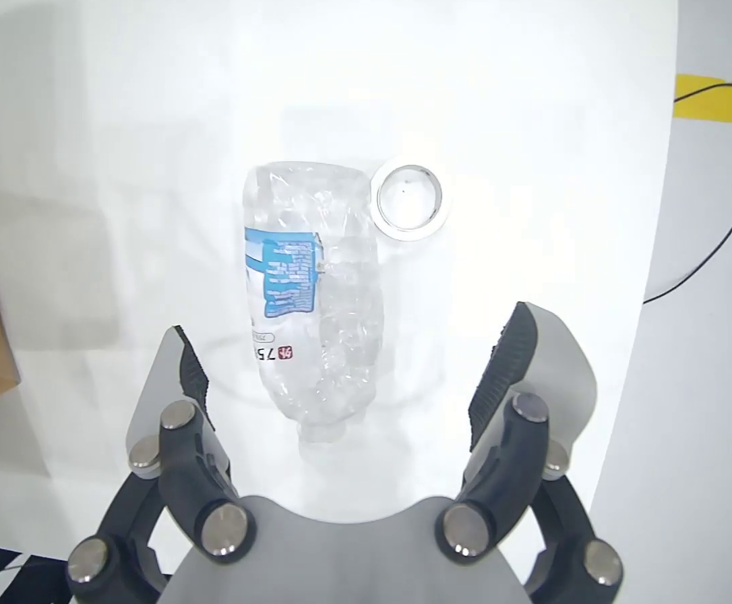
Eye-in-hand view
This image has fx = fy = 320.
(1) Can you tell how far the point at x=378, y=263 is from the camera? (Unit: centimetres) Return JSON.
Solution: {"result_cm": 21.1}
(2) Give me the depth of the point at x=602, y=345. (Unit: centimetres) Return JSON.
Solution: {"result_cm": 22.6}
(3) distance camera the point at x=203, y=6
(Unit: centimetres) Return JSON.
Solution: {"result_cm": 17.6}
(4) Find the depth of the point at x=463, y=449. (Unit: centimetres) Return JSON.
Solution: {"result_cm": 25.1}
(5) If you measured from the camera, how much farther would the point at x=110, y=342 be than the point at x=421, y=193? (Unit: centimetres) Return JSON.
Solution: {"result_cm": 3.3}
